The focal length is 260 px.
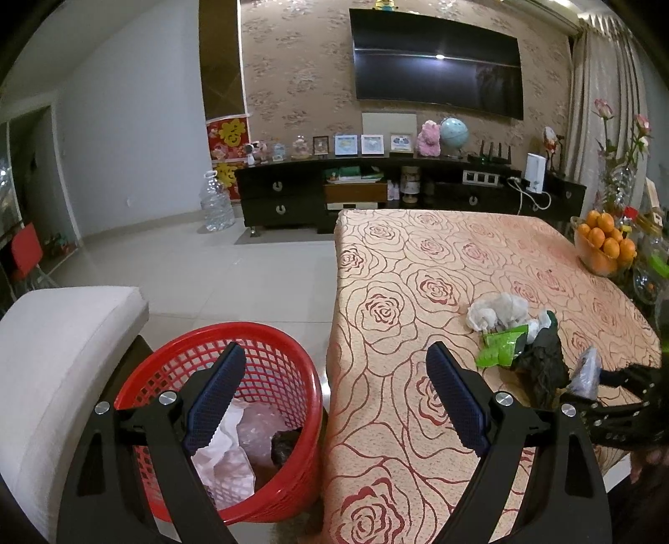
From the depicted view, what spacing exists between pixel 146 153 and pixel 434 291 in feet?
8.057

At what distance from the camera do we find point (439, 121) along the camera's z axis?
1444 mm

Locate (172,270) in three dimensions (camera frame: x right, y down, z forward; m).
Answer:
(-0.957, -0.050, 1.319)

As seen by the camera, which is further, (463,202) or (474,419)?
(463,202)

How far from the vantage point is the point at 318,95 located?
1423 mm

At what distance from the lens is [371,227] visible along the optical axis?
58.8 centimetres

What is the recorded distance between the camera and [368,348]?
0.296m

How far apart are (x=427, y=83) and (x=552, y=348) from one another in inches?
67.55

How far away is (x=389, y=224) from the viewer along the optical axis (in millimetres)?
597

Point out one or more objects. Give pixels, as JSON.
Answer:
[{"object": "dark television", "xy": [437, 63]}]

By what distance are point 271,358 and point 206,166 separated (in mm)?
1994

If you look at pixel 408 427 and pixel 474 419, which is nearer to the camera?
pixel 474 419

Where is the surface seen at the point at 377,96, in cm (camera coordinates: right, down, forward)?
(26.5, -112.9, 130.2)

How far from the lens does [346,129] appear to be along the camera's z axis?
1554mm

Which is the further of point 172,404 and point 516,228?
point 516,228

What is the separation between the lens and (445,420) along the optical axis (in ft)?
0.684

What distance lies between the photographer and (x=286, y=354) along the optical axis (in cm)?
22.3

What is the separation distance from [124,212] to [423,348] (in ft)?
9.508
